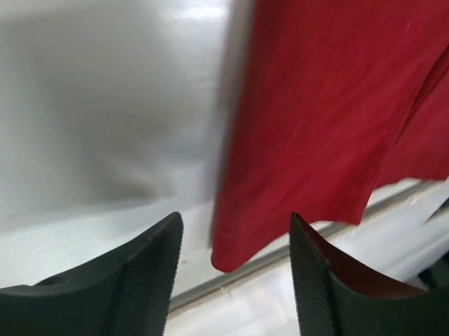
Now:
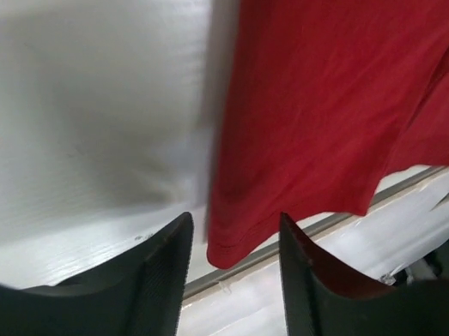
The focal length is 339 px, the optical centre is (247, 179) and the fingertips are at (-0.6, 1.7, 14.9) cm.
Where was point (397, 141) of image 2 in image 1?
[386, 156]
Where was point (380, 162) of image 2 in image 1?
[371, 175]
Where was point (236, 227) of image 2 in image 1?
[239, 232]
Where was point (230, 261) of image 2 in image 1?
[234, 265]
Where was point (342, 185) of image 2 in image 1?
[337, 196]
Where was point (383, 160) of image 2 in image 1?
[373, 173]
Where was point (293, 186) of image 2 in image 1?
[291, 195]
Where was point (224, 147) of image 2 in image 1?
[231, 154]
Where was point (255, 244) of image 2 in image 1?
[256, 250]
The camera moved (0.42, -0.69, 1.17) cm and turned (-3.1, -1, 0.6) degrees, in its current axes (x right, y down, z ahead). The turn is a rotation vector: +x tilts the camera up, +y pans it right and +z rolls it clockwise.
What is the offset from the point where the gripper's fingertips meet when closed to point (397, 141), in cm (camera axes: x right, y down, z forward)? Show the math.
Match in image 1: (386, 156)
Lens distortion: small
Corrected for the turn = (386, 156) rotated by (3.1, 1, -0.6) degrees = (393, 136)
Parallax in y = 136 - 141 = -5 px, too small to triangulate
Estimated depth ≈ 19.4 cm
Right of the camera = (x - centre x) * depth / focal length = (397 - 247) * 19.4 / 339 = 8.6 cm
Down from the camera = (y - centre y) * depth / focal length = (141 - 179) * 19.4 / 339 = -2.2 cm
From the fingertips = (right, down, depth) - fingertips = (8.6, -2.2, 19.4) - (-0.6, 1.7, 14.9) = (9.2, -3.9, 4.5) cm
If I closed now, would that point be between the fingertips? no
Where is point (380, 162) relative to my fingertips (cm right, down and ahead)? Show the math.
Match in image 1: (371, 175)
Lens distortion: small
Corrected for the turn = (371, 175) rotated by (3.1, 1, -0.6) degrees = (378, 155)
Parallax in y = 155 - 162 = -7 px, too small to triangulate
Estimated depth ≈ 20.4 cm
Right of the camera = (x - centre x) * depth / focal length = (380 - 247) * 20.4 / 339 = 8.0 cm
Down from the camera = (y - centre y) * depth / focal length = (162 - 179) * 20.4 / 339 = -1.0 cm
From the fingertips = (right, down, depth) - fingertips = (8.0, -1.0, 20.4) - (-0.6, 1.7, 14.9) = (8.6, -2.7, 5.5) cm
If I closed now, would that point be between the fingertips? no
